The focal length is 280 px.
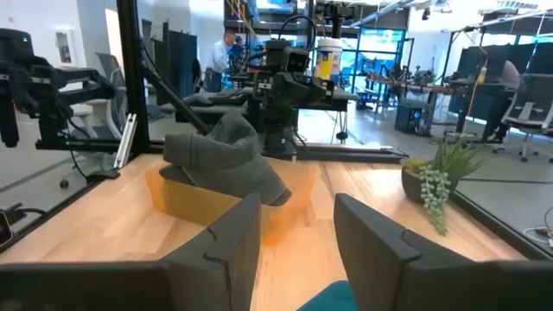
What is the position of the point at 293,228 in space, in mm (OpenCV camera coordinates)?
(30, 115, 452)

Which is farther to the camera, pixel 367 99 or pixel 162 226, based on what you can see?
pixel 367 99

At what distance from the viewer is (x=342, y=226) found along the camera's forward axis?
3.80 inches

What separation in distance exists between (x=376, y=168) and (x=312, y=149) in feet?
0.61

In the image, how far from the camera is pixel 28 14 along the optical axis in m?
2.81

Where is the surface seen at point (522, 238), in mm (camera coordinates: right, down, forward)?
(380, 124, 427)

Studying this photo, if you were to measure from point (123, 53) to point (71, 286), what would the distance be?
0.76 m

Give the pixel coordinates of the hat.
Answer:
(230, 155)

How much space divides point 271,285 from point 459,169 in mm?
406

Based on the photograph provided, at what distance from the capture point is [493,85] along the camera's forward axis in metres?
3.46

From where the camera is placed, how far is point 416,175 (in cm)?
53.7

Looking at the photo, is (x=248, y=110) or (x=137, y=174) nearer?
(x=137, y=174)

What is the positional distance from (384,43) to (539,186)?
112.27 inches

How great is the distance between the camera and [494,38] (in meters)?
4.08

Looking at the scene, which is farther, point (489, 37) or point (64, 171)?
point (489, 37)

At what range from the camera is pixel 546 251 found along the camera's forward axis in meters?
0.39

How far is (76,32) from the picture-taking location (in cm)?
309.1

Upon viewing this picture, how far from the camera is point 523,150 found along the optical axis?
138.66 inches
